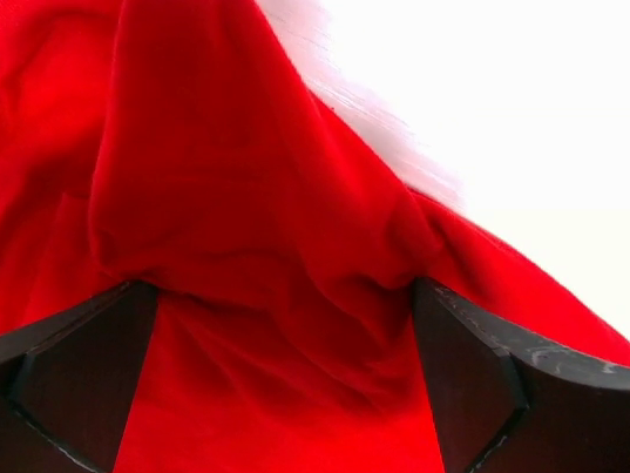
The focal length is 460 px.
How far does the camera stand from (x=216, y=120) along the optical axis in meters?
0.118

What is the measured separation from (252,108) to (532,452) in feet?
0.308

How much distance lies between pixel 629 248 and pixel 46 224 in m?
0.181

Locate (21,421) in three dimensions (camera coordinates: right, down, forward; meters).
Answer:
(-0.052, 0.033, 0.079)

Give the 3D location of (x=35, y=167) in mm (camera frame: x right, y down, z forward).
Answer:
(-79, -20, 127)

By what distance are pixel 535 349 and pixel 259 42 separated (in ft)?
0.294

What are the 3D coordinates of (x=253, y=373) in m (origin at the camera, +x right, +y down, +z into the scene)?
(-0.020, 0.044, 0.148)

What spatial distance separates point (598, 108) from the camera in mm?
126

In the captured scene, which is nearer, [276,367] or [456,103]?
[456,103]

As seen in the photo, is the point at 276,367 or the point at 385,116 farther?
the point at 276,367

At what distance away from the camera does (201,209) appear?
0.414 ft

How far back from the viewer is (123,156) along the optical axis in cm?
11.7

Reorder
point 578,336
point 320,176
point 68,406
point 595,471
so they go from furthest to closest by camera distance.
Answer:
point 578,336 > point 320,176 > point 68,406 > point 595,471

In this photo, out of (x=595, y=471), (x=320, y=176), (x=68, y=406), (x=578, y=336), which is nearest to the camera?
(x=595, y=471)

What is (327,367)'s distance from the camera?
0.469 feet

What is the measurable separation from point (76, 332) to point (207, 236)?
0.144 feet

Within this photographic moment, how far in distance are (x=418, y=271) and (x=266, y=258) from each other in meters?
0.045

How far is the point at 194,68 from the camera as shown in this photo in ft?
0.368

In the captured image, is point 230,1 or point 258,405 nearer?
point 230,1

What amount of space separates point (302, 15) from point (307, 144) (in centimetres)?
3.1

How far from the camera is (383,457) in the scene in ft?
0.527

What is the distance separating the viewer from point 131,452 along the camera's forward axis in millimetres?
156

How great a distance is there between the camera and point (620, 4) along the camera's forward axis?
11.3 cm
